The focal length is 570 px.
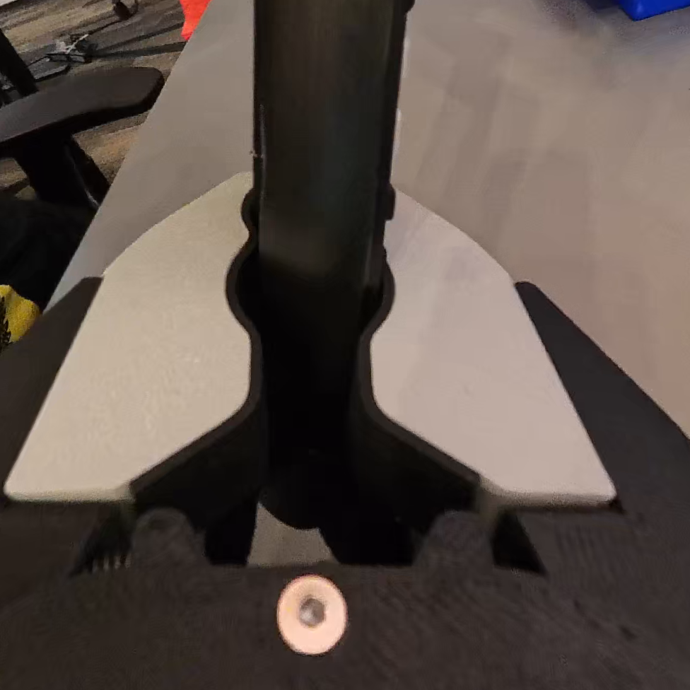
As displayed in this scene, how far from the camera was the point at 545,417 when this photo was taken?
7.7 centimetres

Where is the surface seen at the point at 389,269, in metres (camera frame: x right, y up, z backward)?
(0.008, 0.014, -0.097)

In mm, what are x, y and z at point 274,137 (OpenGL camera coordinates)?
(-10, 31, -78)

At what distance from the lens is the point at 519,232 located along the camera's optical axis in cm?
25.3

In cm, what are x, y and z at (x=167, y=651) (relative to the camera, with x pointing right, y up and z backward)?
(-1.5, -2.4, -5.3)

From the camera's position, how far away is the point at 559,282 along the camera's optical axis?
0.760 ft

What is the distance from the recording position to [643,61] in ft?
0.974

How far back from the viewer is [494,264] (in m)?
0.099

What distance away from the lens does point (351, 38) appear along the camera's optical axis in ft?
0.222

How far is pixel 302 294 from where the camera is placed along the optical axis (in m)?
0.090

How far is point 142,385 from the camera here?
7.7cm

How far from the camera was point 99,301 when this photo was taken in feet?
0.285
